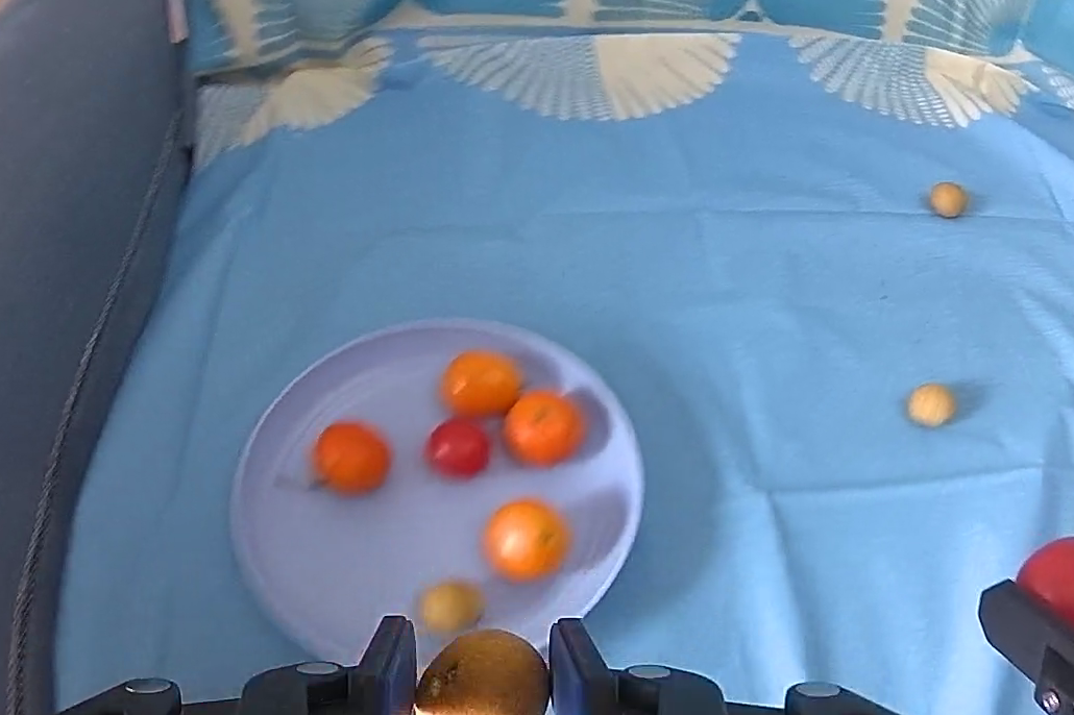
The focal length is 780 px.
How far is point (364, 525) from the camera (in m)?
0.369
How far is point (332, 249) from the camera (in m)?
0.478
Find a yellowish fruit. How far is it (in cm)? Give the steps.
Location: (450, 606)
Edges: (419, 607), (484, 607)
Size in pixels = 484 - 419 = 65 px
True size ~ 2.8 cm
Depth = focal length * true size / size in pixels = 780 * 2.8 / 65 = 33.6 cm
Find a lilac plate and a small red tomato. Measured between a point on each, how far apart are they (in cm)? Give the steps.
Lilac plate: at (298, 419), depth ~ 39.2 cm
Small red tomato: at (457, 447), depth ~ 37.0 cm
Gap across the image ~ 8.4 cm
Depth gap = 39.2 - 37.0 = 2.2 cm
Total distance = sqrt(gap across the image**2 + depth gap**2) = sqrt(8.4**2 + 2.2**2) = 8.7 cm
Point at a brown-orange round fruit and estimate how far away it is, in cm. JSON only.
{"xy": [482, 693], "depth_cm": 12.3}
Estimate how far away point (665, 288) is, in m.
0.447
